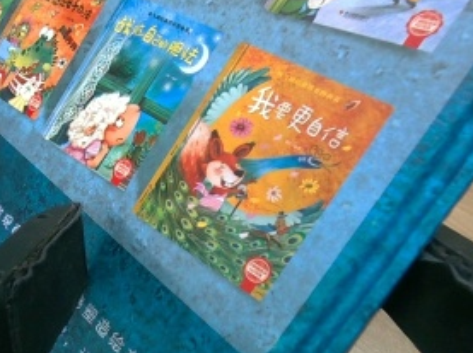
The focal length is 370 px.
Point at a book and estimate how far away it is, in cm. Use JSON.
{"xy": [280, 132], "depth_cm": 7.7}
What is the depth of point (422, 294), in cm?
6.8
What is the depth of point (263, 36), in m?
0.082
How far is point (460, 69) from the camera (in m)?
0.064
